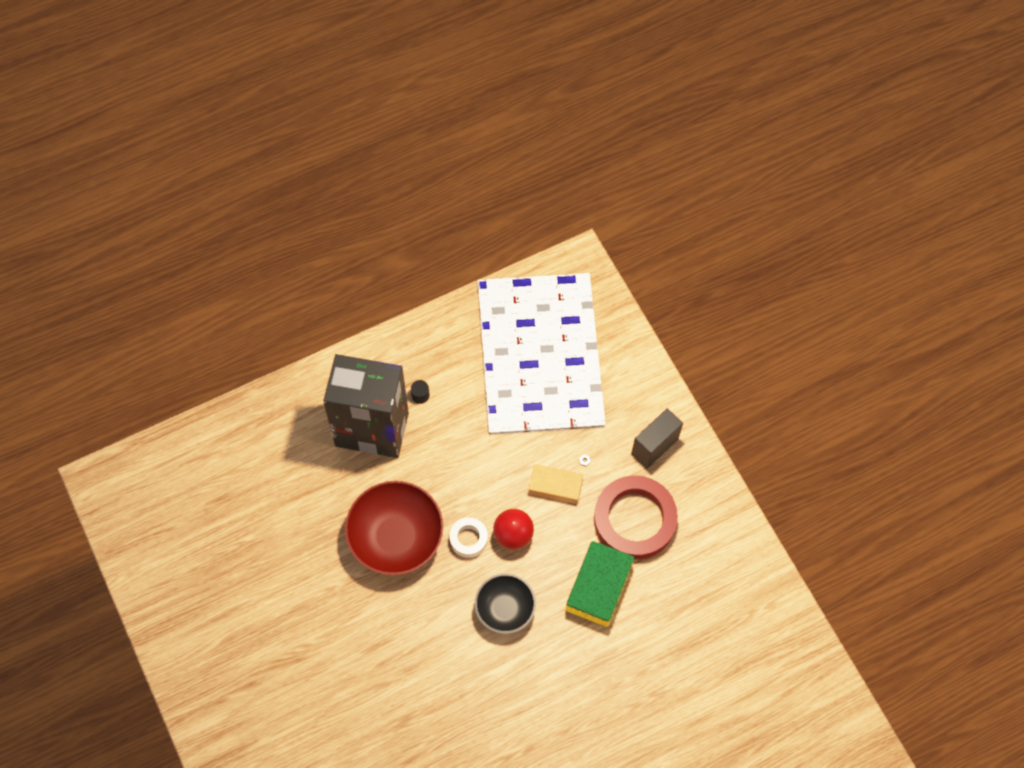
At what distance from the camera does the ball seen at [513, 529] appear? The depth is 6.9 feet.
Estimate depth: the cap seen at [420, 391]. The camera is 7.2 feet from the cap seen at [420, 391].
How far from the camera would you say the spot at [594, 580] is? Depth: 6.9 feet.
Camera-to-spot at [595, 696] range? I'd say 6.8 feet.
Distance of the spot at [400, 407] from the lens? About 6.9 feet.
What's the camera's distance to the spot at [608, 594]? Estimated at 6.8 feet.
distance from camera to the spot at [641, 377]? 7.4 feet from the camera.
